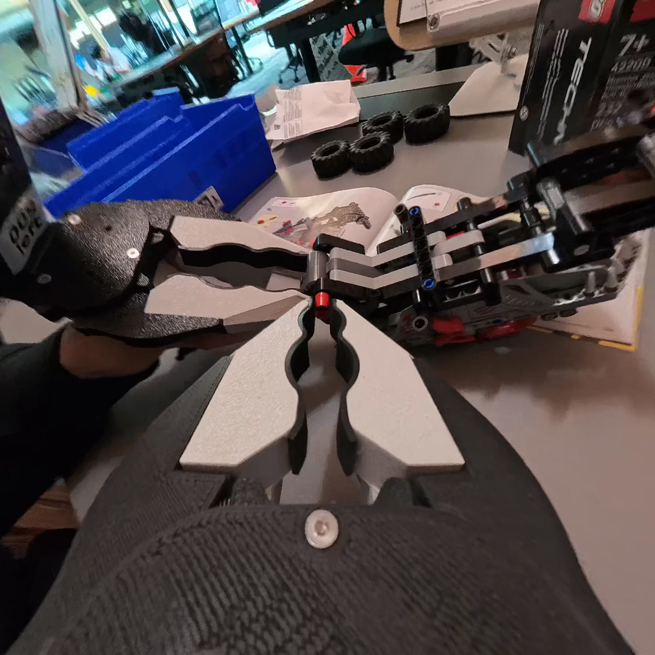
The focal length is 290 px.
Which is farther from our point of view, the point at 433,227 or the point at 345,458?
the point at 433,227

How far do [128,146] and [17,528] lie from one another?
0.775m

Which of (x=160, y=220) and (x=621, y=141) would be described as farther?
(x=160, y=220)

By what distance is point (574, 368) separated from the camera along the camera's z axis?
0.550ft

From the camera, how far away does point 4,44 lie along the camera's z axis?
11.914 feet

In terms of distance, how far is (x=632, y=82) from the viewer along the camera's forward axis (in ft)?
0.626

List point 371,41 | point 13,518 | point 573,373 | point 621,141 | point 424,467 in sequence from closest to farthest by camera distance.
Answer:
1. point 424,467
2. point 621,141
3. point 573,373
4. point 13,518
5. point 371,41

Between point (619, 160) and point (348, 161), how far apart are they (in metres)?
0.325

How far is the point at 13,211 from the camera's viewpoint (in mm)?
125

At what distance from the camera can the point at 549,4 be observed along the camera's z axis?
0.220m

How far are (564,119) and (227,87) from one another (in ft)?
13.098

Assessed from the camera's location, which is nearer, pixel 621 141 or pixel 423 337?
pixel 621 141

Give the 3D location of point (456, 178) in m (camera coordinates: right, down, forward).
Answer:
(0.136, -0.157, 0.308)

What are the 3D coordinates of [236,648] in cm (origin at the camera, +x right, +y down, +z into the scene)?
(-1.2, 4.2, 3.8)

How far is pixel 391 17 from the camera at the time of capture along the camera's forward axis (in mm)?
335

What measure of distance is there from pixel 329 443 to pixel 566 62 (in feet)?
1.059

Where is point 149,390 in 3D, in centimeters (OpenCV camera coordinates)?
(-16.7, 5.9, 26.6)

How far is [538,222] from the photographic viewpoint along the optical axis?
0.131m

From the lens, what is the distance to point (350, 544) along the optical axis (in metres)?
0.048

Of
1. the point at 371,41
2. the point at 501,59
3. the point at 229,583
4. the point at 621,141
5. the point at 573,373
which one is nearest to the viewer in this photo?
the point at 229,583

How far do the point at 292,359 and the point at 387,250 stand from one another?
0.348 feet

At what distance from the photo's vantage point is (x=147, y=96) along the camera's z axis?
2915mm

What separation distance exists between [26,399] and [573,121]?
45.0 centimetres
